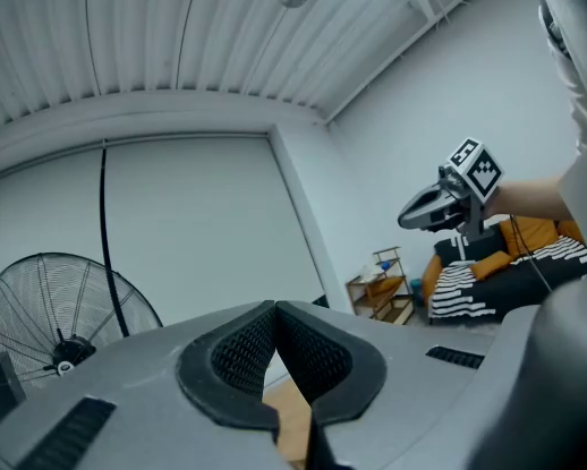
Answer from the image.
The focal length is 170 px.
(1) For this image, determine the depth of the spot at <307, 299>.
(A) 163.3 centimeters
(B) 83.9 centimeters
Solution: A
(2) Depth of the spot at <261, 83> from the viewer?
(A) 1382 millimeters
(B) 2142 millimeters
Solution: A
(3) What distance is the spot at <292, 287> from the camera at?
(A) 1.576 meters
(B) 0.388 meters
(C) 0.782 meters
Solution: A
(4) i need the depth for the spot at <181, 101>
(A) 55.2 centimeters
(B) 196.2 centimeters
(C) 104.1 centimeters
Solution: C
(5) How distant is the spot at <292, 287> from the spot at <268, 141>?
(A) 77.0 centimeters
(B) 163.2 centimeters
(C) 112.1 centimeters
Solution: B
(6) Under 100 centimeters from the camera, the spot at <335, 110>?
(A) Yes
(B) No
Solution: B
